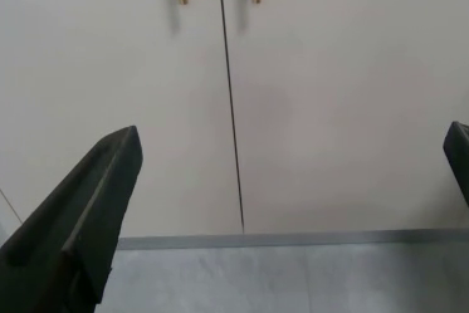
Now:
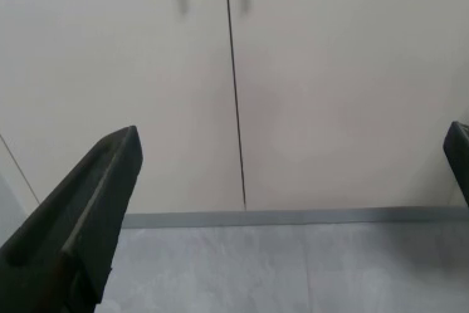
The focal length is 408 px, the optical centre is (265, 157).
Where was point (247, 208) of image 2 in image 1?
[245, 230]
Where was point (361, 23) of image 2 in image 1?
[369, 40]
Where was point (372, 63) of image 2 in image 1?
[380, 82]
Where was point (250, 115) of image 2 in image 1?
[248, 136]
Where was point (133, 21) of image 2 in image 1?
[120, 40]
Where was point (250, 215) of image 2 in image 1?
[249, 235]
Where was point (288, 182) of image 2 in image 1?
[289, 204]
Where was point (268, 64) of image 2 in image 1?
[267, 84]
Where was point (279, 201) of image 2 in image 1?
[279, 223]
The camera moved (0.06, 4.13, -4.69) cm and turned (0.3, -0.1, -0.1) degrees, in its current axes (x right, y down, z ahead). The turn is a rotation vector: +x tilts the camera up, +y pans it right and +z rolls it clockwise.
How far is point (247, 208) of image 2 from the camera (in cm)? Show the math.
Same point in image 1: (245, 230)
Lens distortion: small
With the camera's turn undone = (245, 230) rotated by (-0.3, 0.1, 0.1) degrees = (246, 232)
Parallax in y = 232 - 208 = 24 px
Pixels from centre = 232 - 157 = 75 px
Depth = (focal length * move down - pixels from centre * move ahead) / parallax = (408 * 4.13 - 75 * (-4.69)) / 24 = (1685.04 - (-351.75)) / 24 = 2036.79 / 24 = 84.9 cm
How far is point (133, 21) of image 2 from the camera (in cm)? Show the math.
Same point in image 1: (120, 40)
Lens distortion: small
With the camera's turn undone = (120, 40) rotated by (-0.3, 0.1, 0.1) degrees = (121, 42)
Parallax in y = 42 - 21 = 21 px
Pixels from centre = 42 - 157 = -115 px
Depth = (focal length * move down - pixels from centre * move ahead) / parallax = (408 * 4.13 - (-115) * (-4.69)) / 21 = (1685.04 - 539.35) / 21 = 1145.69 / 21 = 54.6 cm
